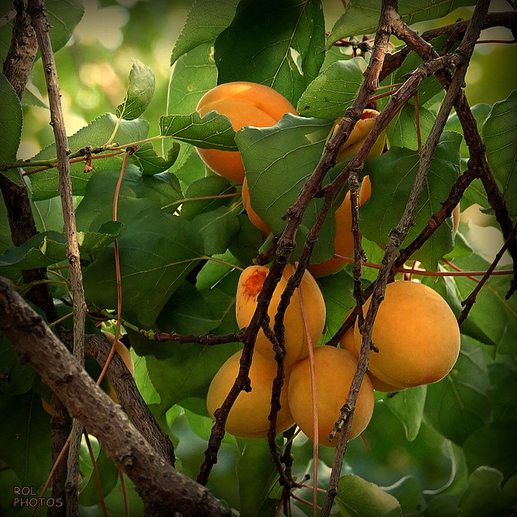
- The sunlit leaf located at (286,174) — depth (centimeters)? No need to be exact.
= 41
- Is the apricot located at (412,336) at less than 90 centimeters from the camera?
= yes
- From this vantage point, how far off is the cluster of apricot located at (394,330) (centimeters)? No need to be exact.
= 40
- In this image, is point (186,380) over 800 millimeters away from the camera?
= no
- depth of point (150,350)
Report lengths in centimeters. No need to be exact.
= 45
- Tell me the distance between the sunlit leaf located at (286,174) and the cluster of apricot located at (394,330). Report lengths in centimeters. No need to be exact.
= 8
